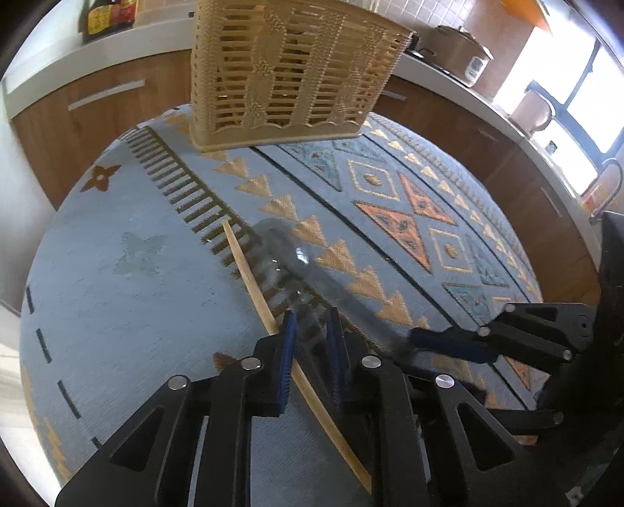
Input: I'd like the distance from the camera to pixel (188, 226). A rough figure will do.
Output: 14 cm, roughly.
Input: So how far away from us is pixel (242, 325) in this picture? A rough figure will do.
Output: Around 12 cm.
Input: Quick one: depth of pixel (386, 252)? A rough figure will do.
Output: Approximately 17 cm.
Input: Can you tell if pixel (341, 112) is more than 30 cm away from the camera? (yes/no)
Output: No.
